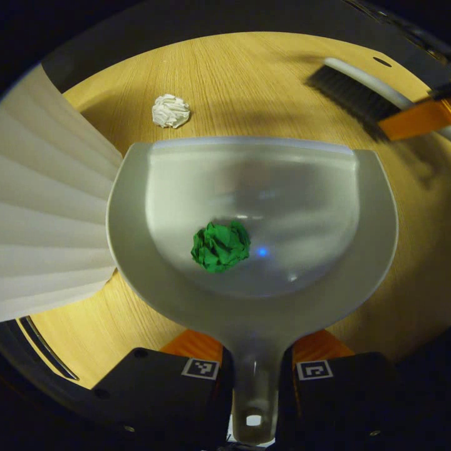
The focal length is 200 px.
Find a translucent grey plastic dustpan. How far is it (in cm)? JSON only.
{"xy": [255, 207], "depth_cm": 15.8}
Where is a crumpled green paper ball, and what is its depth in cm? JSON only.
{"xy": [221, 245], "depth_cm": 14.0}
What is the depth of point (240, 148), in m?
0.146
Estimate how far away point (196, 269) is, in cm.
14.8
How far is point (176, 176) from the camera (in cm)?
15.1
